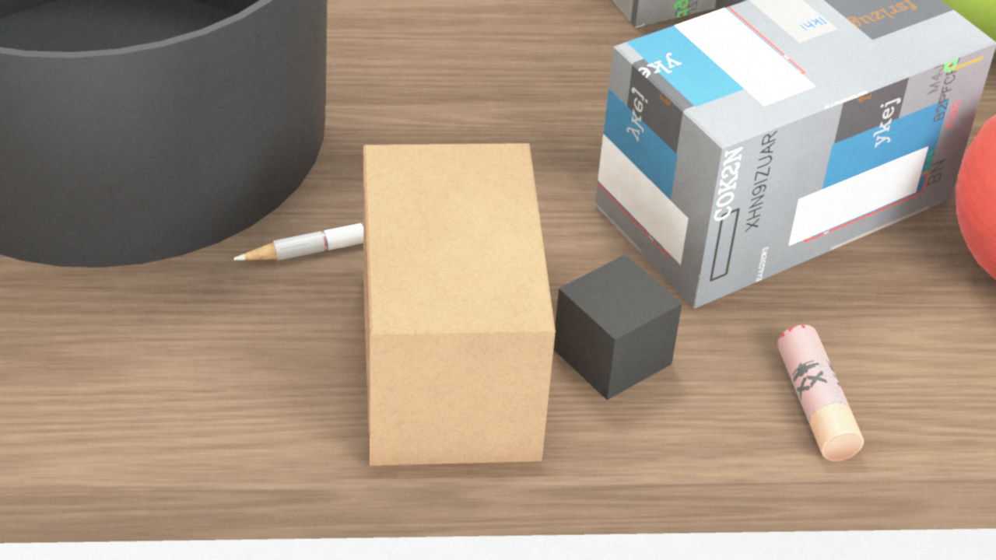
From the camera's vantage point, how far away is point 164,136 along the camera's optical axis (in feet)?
2.026

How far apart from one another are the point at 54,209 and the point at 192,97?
2.58 inches

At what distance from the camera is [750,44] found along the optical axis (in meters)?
0.641

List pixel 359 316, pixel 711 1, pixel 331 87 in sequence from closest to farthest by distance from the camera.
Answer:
pixel 359 316 < pixel 331 87 < pixel 711 1

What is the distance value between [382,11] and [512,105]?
3.19 inches

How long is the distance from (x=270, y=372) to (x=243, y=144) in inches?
3.27

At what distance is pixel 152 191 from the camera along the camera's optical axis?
0.633m

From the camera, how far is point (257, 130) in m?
0.644

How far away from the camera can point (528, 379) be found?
569 millimetres

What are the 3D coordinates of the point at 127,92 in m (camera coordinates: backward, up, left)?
(-0.599, 0.061, 0.121)

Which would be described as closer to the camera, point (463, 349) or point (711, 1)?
point (463, 349)

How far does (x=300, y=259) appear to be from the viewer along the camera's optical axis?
2.167 ft

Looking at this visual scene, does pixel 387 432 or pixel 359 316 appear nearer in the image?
pixel 387 432

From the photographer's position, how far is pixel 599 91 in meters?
0.740

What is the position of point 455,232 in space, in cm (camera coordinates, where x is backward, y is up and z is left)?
(-58.3, 1.5, 1.4)

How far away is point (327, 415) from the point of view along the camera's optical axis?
607 millimetres

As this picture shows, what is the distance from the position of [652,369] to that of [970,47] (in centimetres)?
16.2
